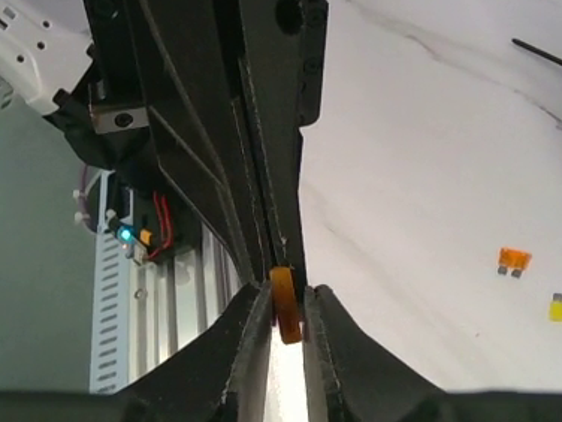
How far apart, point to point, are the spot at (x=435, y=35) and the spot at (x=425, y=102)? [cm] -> 8.0 cm
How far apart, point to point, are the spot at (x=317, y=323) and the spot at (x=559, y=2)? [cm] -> 49.4 cm
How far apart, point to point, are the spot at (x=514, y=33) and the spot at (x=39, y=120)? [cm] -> 58.9 cm
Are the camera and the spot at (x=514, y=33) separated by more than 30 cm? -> yes
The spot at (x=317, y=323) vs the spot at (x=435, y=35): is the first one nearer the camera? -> yes
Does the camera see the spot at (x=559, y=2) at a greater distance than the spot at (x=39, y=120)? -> no
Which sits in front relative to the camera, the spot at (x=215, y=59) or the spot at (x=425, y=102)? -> the spot at (x=215, y=59)
